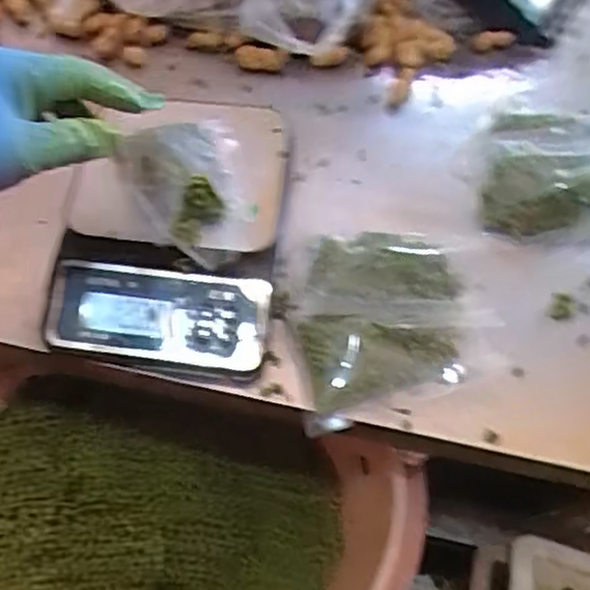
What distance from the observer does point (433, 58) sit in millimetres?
695

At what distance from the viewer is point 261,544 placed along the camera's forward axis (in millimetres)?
617

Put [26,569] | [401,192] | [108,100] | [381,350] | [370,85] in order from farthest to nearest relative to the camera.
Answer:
1. [370,85]
2. [401,192]
3. [26,569]
4. [381,350]
5. [108,100]

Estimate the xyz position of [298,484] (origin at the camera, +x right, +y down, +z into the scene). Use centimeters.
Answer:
(0.2, 17.1, 65.0)

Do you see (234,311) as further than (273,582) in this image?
No

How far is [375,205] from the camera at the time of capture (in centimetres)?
59.4

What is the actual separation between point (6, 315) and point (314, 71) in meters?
0.365

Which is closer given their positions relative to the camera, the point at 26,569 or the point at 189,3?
the point at 26,569

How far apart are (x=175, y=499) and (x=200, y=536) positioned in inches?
1.48

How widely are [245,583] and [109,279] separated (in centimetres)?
28.9

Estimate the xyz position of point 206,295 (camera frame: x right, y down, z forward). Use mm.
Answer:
(-59, 0, 477)

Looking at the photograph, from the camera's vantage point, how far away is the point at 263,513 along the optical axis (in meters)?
0.630

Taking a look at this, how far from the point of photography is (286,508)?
640 mm

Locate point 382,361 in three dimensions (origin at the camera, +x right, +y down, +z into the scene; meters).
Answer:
(0.055, 0.043, 0.468)

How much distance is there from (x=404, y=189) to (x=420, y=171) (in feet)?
0.070

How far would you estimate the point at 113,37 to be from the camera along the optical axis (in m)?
0.707

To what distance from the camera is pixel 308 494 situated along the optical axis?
25.51 inches

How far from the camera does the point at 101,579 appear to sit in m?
0.543

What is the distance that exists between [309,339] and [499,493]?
0.357m

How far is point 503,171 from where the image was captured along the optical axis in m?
0.575

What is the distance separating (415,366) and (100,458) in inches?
10.70

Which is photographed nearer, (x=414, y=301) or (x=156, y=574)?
(x=414, y=301)

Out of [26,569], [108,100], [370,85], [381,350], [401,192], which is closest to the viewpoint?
[108,100]
